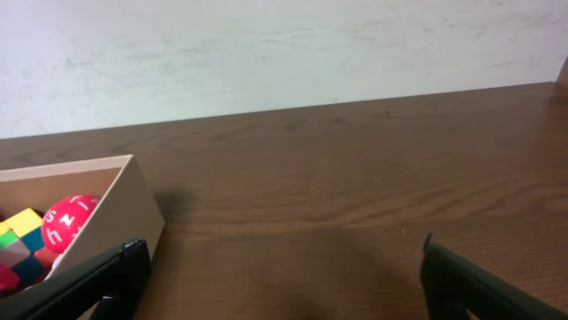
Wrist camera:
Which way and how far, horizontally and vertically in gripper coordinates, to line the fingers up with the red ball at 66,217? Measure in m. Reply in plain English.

You'd move 0.211m left and 0.096m down.

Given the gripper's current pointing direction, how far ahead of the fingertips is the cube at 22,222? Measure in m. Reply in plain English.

0.178m forward.

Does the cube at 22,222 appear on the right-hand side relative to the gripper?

No

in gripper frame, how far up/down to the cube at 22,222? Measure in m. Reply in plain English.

Move the gripper 0.120m down.

